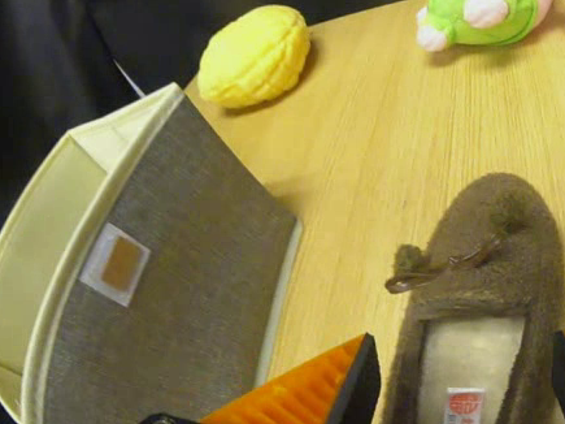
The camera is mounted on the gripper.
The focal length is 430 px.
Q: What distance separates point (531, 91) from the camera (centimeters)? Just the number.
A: 32.5
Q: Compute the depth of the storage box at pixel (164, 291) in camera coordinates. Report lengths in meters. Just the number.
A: 0.256
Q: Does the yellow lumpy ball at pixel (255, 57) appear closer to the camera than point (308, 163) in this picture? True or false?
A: false
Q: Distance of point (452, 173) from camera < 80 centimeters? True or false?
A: true
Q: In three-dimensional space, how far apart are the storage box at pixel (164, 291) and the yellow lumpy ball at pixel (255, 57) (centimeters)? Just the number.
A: 37.7
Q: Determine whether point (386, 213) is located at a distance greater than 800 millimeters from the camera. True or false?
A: false
